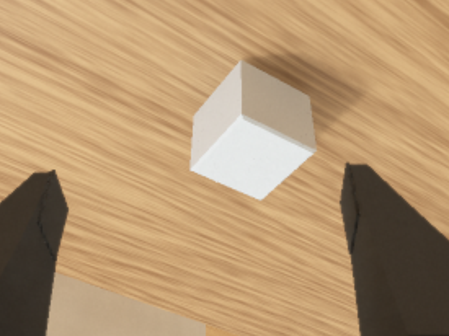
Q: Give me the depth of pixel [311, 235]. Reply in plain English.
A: Estimated at 13.7 inches.
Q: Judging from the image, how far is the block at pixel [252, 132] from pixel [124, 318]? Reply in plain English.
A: About 23.4 inches, straight-line.
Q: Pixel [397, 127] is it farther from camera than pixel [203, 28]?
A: yes
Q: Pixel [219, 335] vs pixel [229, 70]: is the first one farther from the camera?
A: yes
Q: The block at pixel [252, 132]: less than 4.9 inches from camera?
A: no
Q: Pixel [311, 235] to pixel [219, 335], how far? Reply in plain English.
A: Approximately 83.0 inches.
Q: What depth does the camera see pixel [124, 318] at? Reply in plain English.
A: I'd estimate 30.4 inches.
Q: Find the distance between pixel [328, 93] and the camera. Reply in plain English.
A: About 10.4 inches.
